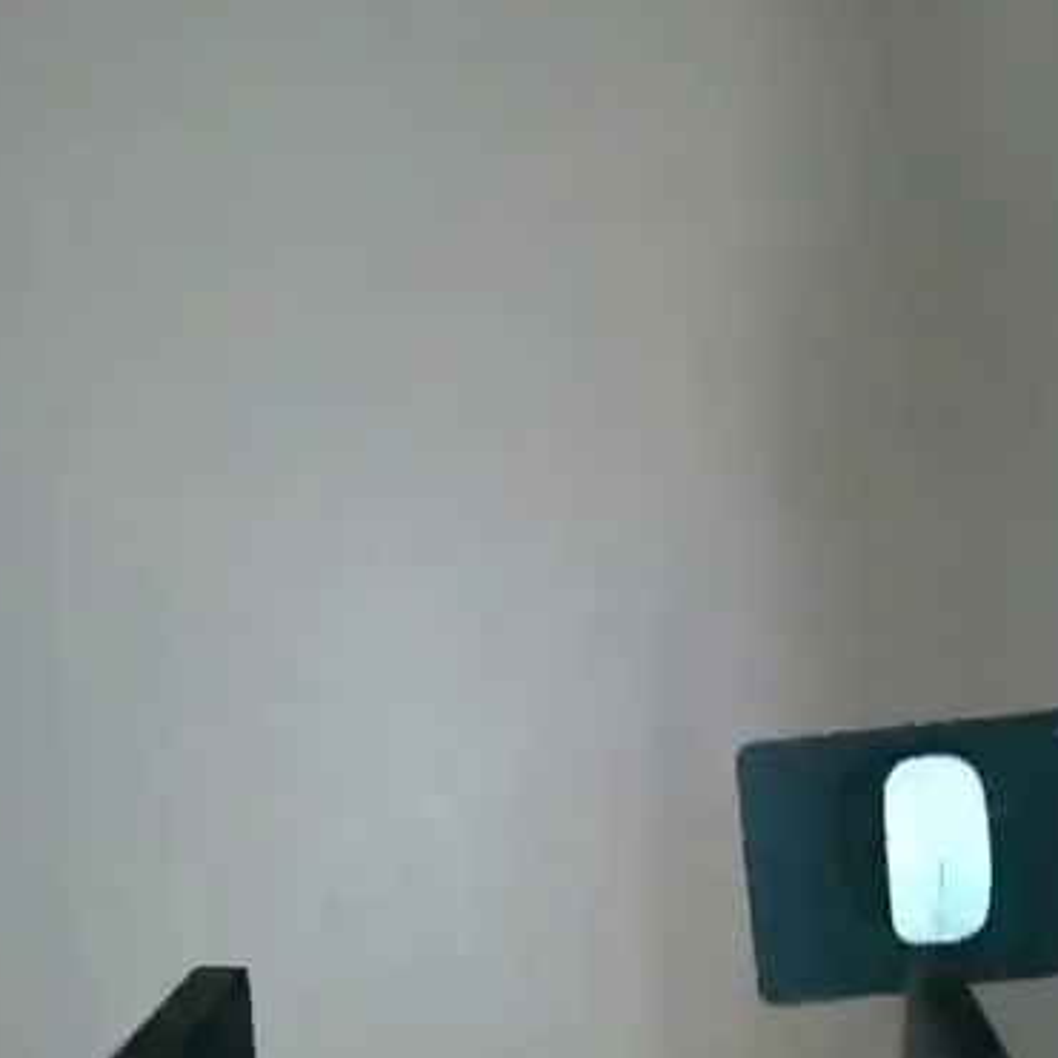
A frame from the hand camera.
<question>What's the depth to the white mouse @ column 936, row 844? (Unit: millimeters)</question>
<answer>623 mm</answer>
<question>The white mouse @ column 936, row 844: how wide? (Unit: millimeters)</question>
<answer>59 mm</answer>
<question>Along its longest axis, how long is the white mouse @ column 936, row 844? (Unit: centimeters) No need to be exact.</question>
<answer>11 cm</answer>
